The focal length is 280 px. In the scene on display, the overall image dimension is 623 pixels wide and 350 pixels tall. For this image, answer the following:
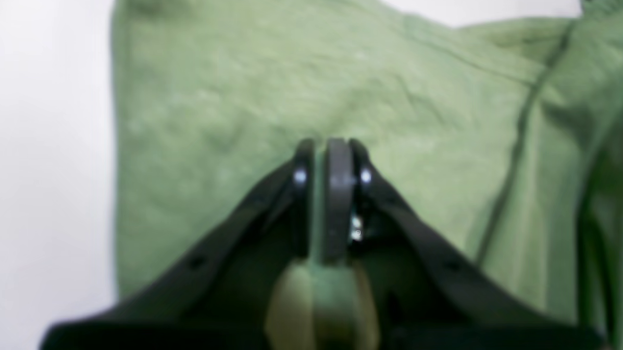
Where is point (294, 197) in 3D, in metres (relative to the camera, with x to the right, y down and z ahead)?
(-0.005, 0.007, 0.092)

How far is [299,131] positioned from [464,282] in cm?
9.4

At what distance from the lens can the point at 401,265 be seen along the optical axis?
7.1 centimetres

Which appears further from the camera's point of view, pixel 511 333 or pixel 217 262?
pixel 217 262

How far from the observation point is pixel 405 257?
0.07 metres

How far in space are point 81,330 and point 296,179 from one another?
62 millimetres

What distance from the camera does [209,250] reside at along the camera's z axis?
0.07m

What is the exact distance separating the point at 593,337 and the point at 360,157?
70 millimetres

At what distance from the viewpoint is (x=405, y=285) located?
0.07 metres

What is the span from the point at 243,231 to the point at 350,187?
0.04 meters

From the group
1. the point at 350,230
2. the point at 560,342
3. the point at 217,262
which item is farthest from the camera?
the point at 350,230

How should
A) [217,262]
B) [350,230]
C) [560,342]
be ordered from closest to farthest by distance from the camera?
[560,342], [217,262], [350,230]

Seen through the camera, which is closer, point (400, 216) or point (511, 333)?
point (511, 333)

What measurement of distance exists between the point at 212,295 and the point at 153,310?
11mm

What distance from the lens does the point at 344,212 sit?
9.5cm

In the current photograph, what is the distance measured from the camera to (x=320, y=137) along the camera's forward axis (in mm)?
133

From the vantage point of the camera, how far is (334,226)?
0.10m

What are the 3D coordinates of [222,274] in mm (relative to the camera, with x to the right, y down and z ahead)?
(-19, 22, 63)

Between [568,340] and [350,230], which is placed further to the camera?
[350,230]

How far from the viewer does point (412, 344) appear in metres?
0.04

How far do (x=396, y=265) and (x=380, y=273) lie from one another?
0.035 ft

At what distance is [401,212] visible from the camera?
0.260ft

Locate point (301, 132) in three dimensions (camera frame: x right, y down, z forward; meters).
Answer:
(-0.004, -0.020, 0.132)
